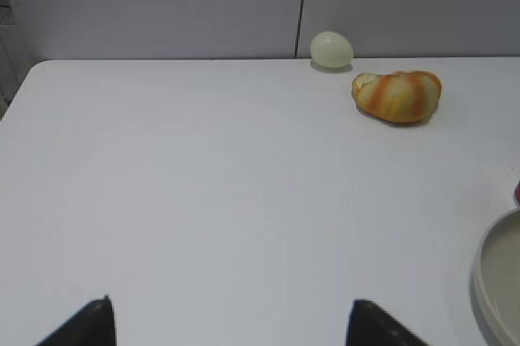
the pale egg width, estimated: 5.7 cm
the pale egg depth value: 63.3 cm
